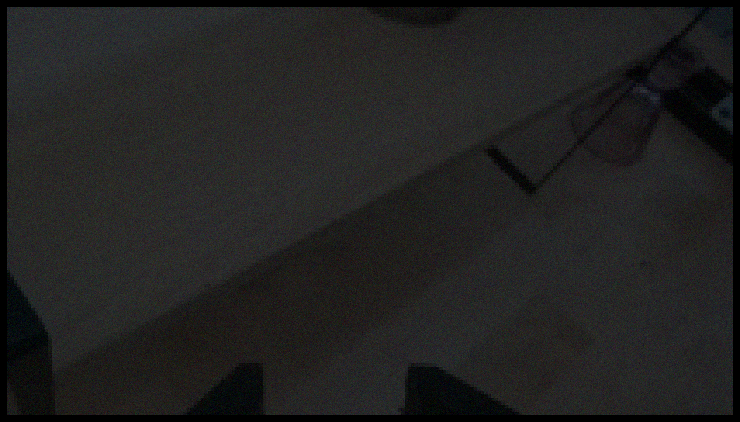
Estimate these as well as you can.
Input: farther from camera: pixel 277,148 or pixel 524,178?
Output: pixel 524,178
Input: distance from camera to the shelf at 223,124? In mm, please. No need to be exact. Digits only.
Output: 251
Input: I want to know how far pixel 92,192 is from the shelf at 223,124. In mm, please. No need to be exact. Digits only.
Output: 60
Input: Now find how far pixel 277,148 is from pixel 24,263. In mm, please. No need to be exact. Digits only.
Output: 105
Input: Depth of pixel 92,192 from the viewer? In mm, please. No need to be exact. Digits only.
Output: 211
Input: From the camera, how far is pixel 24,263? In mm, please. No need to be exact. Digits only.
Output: 187
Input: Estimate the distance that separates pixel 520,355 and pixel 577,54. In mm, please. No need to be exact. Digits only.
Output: 183
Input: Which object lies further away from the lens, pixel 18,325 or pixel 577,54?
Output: pixel 577,54
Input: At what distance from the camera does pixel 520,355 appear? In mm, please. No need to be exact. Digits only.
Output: 425
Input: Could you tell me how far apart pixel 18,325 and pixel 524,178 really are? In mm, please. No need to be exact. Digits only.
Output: 436
